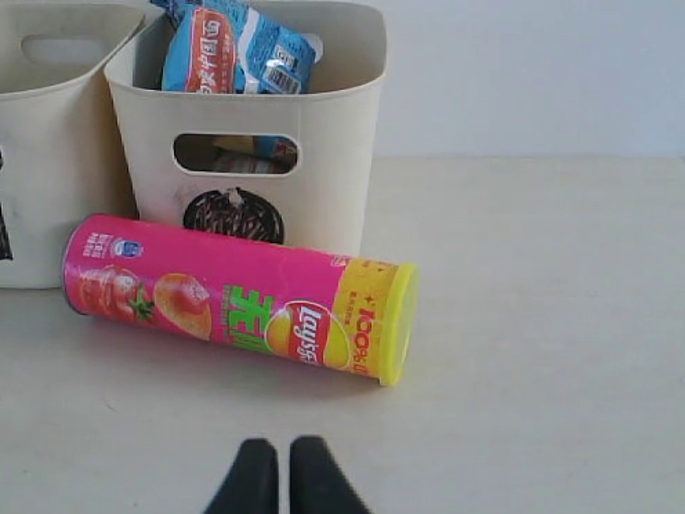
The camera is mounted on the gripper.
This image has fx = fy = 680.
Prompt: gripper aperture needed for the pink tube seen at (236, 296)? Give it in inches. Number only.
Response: 2.4

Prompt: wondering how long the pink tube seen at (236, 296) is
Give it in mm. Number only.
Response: 214

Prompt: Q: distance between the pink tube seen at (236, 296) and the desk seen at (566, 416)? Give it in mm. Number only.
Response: 195

